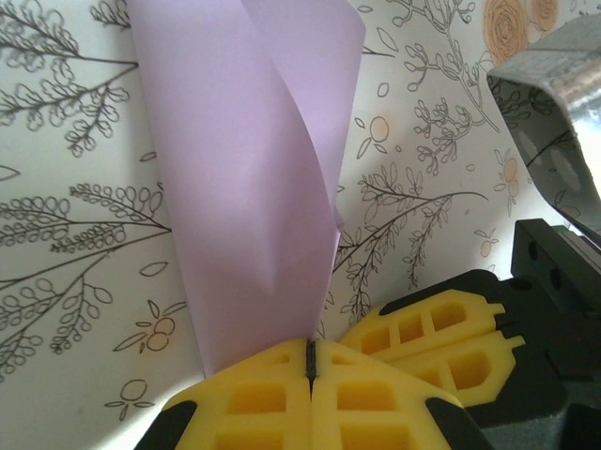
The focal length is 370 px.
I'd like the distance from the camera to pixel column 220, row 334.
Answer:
9.8 centimeters
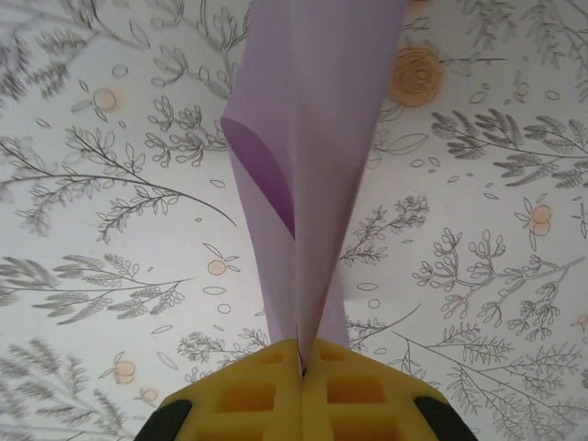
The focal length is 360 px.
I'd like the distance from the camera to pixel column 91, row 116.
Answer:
15.3 centimeters
